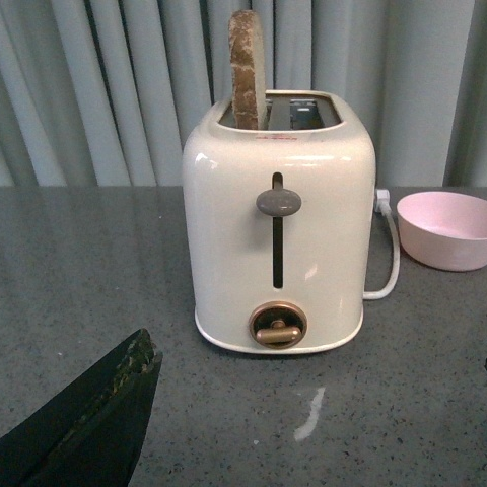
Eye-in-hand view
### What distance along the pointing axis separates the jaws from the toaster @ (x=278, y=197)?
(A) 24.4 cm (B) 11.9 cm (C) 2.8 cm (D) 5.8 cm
(B)

